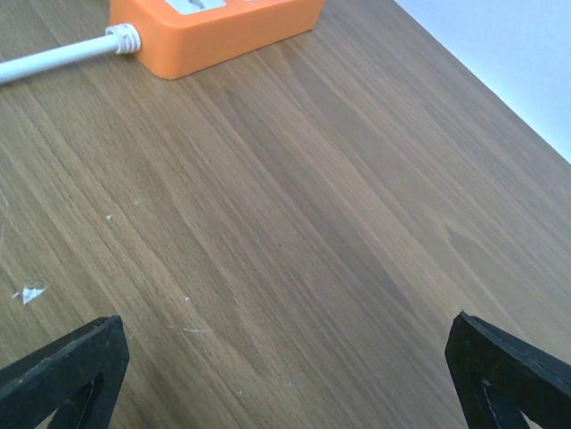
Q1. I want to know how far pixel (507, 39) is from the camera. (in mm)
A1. Roughly 361 millimetres.

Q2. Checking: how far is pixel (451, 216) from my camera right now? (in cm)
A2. Roughly 22.5 centimetres.

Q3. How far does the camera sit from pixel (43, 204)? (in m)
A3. Roughly 0.131 metres.

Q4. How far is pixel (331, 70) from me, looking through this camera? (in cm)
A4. Roughly 26.1 centimetres.

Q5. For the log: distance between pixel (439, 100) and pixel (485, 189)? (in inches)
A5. Roughly 3.7 inches.

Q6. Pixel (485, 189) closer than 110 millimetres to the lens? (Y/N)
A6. N.

